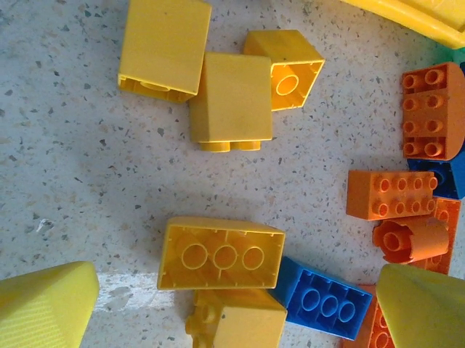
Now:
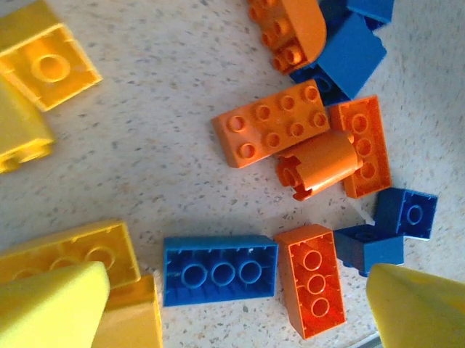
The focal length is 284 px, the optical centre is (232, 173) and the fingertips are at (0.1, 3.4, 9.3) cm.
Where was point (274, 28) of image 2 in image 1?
[427, 123]
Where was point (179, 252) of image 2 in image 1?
[309, 275]
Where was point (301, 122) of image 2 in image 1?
[418, 201]
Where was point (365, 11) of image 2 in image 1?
out of view
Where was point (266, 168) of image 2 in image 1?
[367, 225]
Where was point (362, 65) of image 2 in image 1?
out of view
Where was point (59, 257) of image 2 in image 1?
[225, 243]
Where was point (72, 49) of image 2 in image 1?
[309, 78]
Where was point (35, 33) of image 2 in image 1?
[305, 59]
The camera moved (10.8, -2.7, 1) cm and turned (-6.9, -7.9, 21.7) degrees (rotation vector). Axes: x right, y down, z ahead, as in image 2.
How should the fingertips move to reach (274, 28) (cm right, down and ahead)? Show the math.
Match in image 1: (427, 123)
Lens distortion: small
Without the rotation = (427, 123) rotated by (6.9, 7.9, -21.7) degrees = (455, -9)
Shift in x = 455 − 274 = 181 px
Pixels from centre = 455 − 232 = 223 px
Depth = (focal length × move right − pixels from centre × move ahead) / shift = (284 × 10.8 − 223 × 1) / 181 = (3067.2 − 223) / 181 = 2844.2 / 181 = 15.7 cm
Right of the camera = (x − centre x) × depth / focal length = (274 − 232) × 15.7 / 284 = 2.3 cm
Down from the camera = (y − centre y) × depth / focal length = (28 − 173) × 15.7 / 284 = -8.0 cm
From the fingertips = (right, down, depth) − fingertips = (2.3, -8.0, 15.7) − (0.1, 3.4, 9.3) = (2.2, -11.4, 6.4) cm
Between the fingers? no
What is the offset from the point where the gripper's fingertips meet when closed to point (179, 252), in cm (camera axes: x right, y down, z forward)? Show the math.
Match in image 1: (309, 275)
Lens distortion: small
Without the rotation = (309, 275) rotated by (6.9, 7.9, -21.7) degrees = (377, 200)
Shift in x = 377 − 179 = 198 px
Pixels from centre = 377 − 232 = 145 px
Depth = (focal length × move right − pixels from centre × move ahead) / shift = (284 × 10.8 − 145 × 1) / 198 = (3067.2 − 145) / 198 = 2922.2 / 198 = 14.8 cm
Right of the camera = (x − centre x) × depth / focal length = (179 − 232) × 14.8 / 284 = -2.8 cm
Down from the camera = (y − centre y) × depth / focal length = (252 − 173) × 14.8 / 284 = 4.1 cm
From the fingertips = (right, down, depth) − fingertips = (-2.8, 4.1, 14.8) − (0.1, 3.4, 9.3) = (-2.9, 0.7, 5.5) cm
Between the fingers? no
